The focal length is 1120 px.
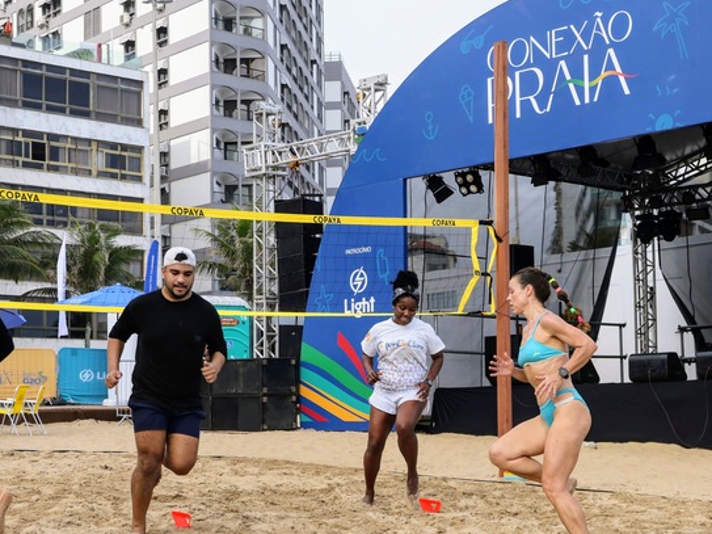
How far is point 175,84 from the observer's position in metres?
47.0

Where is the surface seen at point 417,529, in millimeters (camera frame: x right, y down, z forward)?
(332, 1414, 6025)

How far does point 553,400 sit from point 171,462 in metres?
1.88

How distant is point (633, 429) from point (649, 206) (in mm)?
4160

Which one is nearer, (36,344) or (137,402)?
(137,402)

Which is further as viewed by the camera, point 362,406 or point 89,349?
point 89,349

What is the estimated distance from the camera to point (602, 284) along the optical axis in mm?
15547

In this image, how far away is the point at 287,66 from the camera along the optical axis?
2007 inches

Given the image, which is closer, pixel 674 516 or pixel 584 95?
pixel 674 516

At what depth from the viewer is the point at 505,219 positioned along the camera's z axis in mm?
8530

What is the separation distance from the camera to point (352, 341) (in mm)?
14147

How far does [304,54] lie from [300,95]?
2.83 m

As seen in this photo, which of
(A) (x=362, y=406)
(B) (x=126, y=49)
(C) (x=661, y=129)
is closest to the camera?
(C) (x=661, y=129)

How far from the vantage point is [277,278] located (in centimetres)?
1714

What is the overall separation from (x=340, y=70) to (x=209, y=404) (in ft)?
185

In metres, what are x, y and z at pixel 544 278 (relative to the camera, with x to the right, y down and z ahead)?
(0.88, 0.06, 5.27)

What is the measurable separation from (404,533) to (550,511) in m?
1.34

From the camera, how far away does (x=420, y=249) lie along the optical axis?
51.0ft

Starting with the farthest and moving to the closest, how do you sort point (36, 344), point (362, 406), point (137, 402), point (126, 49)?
1. point (126, 49)
2. point (36, 344)
3. point (362, 406)
4. point (137, 402)

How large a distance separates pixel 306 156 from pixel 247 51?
30.9 meters

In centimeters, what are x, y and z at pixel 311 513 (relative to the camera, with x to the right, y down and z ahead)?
(-26, 145, 655)

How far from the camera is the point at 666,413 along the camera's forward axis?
457 inches

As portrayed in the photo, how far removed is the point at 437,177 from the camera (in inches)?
554
